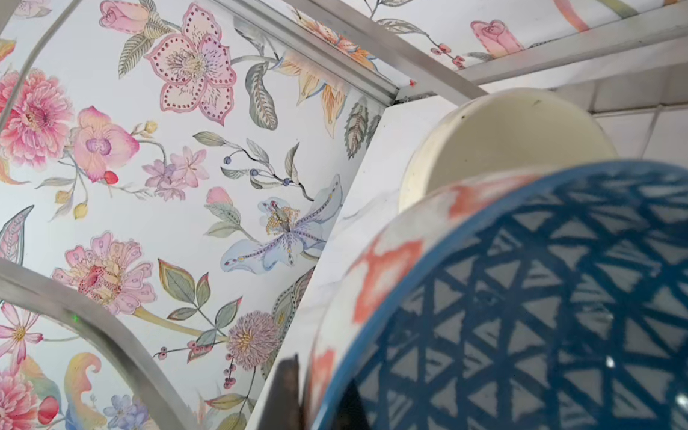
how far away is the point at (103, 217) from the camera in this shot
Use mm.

596 mm

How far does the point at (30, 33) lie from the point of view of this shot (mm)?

520 mm

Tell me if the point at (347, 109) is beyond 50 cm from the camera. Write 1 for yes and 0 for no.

1

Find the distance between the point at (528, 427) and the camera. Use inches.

5.4 in

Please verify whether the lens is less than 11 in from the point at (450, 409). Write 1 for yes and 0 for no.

1

